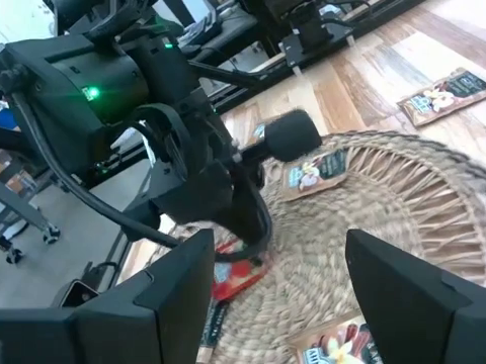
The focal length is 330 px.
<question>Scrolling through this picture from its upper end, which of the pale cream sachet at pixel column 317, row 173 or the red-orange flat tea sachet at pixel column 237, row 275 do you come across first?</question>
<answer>the pale cream sachet</answer>
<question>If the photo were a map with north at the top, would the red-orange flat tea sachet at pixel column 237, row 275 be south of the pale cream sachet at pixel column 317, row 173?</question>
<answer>yes</answer>
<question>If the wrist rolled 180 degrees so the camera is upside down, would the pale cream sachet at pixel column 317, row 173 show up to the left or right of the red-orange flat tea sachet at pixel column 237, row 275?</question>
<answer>left</answer>
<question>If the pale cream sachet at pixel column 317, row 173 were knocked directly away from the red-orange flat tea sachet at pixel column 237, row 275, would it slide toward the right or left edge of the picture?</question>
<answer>right</answer>
